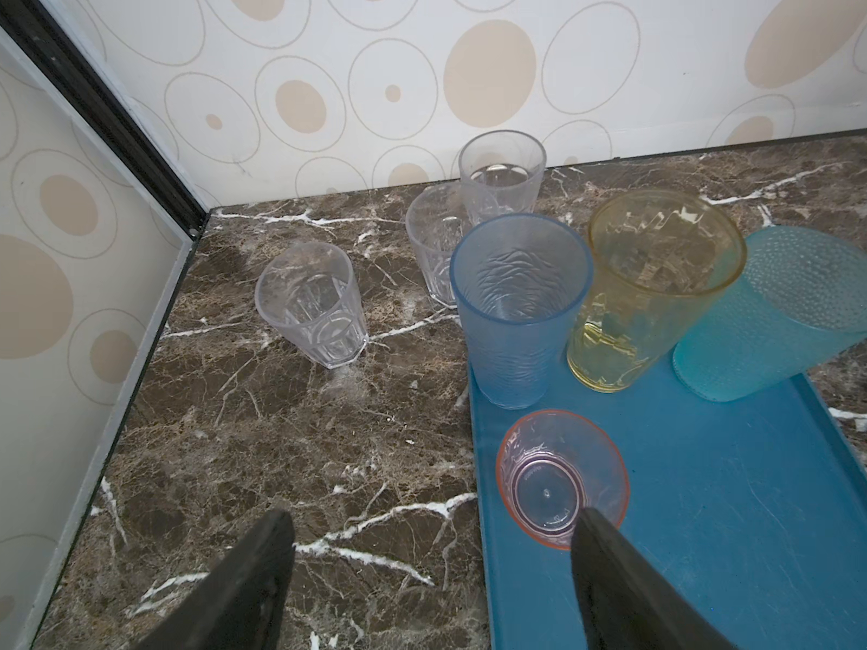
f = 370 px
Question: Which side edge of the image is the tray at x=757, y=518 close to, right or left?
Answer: right

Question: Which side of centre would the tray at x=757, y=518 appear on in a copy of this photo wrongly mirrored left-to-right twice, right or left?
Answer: right

